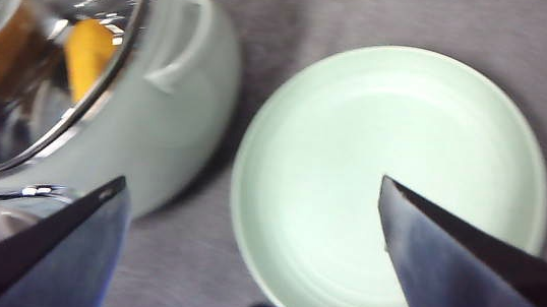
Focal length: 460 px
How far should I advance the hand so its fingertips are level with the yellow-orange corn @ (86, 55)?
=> About 26.8 centimeters.
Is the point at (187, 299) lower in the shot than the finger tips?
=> Yes.
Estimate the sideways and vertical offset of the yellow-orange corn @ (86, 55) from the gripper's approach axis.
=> Left 14.4 centimeters and down 3.5 centimeters.
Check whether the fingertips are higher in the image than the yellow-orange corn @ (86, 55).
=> No.
